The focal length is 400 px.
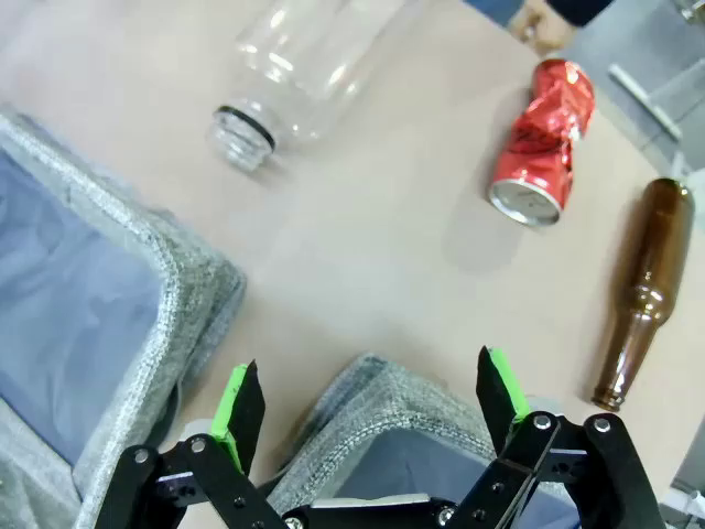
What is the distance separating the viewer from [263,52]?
262 mm

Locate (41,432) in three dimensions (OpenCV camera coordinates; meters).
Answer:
(-0.226, 0.117, 0.213)

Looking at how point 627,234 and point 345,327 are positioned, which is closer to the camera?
point 345,327

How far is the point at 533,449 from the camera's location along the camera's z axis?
0.281 feet

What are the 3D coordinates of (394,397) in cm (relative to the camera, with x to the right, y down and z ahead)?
(1.8, 5.5, 17.0)

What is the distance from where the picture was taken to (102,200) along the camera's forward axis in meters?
0.133

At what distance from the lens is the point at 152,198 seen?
24.3cm

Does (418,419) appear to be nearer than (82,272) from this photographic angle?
Yes

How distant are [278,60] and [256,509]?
28.0 centimetres

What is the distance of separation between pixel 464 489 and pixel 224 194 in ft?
0.849

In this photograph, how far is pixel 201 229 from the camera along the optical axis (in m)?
0.246

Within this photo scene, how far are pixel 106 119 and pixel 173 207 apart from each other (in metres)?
0.095

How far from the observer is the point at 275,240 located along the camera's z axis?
0.251m

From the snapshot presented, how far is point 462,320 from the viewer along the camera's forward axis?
0.261 meters

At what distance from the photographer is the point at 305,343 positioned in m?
0.248

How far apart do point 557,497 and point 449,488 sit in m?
0.095

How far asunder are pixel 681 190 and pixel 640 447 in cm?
22.7

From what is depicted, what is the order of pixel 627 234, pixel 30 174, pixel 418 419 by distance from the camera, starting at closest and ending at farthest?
pixel 418 419, pixel 30 174, pixel 627 234

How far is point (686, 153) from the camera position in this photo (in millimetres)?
1333

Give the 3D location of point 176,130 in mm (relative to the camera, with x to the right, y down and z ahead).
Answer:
(-122, -97, 249)

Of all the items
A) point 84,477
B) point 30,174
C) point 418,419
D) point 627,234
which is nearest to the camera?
point 418,419

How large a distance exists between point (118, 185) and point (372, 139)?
0.179m

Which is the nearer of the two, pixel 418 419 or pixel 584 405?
pixel 418 419
